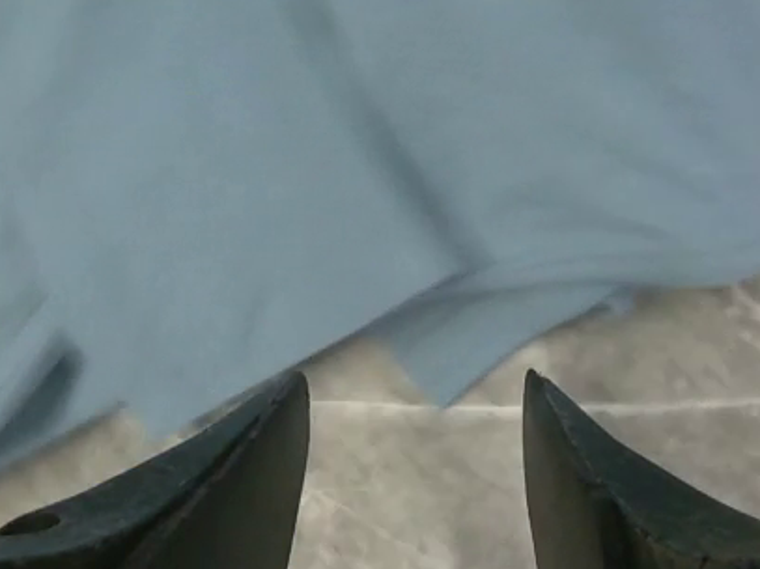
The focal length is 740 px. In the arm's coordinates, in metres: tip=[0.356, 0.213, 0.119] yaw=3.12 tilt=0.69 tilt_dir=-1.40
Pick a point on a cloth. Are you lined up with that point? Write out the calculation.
Cloth: at (182, 122)
Spot straight below the gripper: (473, 294)
Offset right in the picture ~ -0.103 m
Offset up in the picture ~ 0.058 m
Picture right, in the arm's axes = (cos(yaw), sin(yaw)) = (cos(3.12), sin(3.12)) = (-1.000, 0.022)
Picture up, in the arm's axes = (-sin(yaw), cos(yaw)) = (-0.022, -1.000)
Move = offset right * picture right + offset up * picture up = -0.103 * (-1.000, 0.022) + 0.058 * (-0.022, -1.000) = (0.102, -0.060) m
Target = tip + move = (0.356, 0.213) + (0.102, -0.060) = (0.458, 0.153) m
Distance to move = sqrt(0.102**2 + (-0.060)**2) = 0.118 m
Lined up (within 0.02 m)? 0.118 >= 0.02, so no
